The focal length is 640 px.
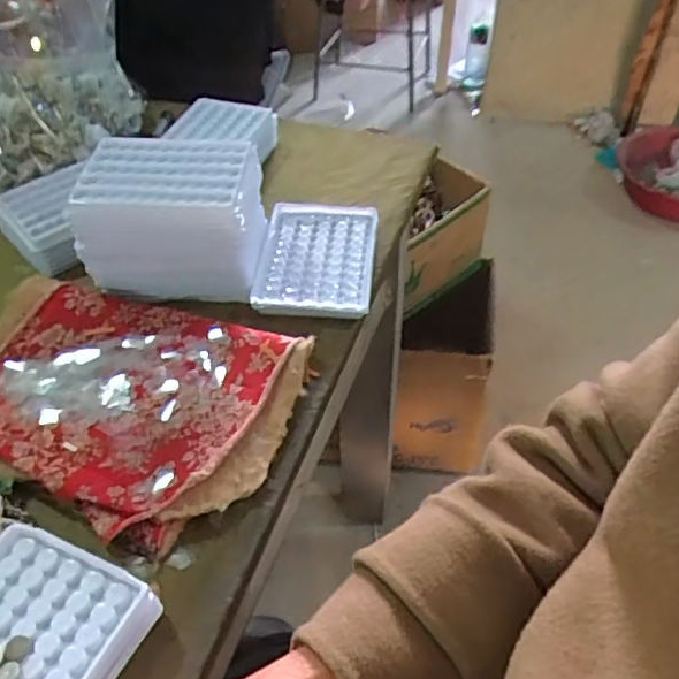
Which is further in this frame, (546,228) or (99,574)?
(546,228)

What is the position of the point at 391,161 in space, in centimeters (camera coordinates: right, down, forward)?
(5.3, -17.9, 65.1)

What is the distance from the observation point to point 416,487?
1195 mm

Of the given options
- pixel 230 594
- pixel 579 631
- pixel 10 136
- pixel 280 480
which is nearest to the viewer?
pixel 579 631

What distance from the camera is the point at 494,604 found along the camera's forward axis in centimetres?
28.1

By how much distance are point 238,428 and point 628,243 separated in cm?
144.6

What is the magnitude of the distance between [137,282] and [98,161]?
95 mm

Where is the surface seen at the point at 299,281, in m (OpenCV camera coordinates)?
(-0.032, -0.047, 0.519)

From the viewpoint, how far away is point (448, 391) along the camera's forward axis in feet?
3.457

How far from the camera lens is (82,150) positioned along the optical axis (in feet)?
1.987

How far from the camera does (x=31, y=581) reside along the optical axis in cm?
34.1

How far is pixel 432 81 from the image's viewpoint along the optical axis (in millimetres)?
1997

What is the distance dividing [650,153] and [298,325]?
152.7 cm

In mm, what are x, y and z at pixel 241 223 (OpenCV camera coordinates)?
(-71, -83, 462)

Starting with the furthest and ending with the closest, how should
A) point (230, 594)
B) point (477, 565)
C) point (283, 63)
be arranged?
point (283, 63), point (230, 594), point (477, 565)

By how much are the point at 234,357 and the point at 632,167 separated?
1559 millimetres

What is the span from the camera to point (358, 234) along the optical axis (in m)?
0.560

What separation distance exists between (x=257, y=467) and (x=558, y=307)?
124.3cm

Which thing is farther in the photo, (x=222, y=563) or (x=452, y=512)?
(x=222, y=563)

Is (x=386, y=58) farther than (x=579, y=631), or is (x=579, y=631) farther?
(x=386, y=58)

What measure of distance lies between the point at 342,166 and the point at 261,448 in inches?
12.63

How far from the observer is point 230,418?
42.8 cm

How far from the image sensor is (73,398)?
440 mm
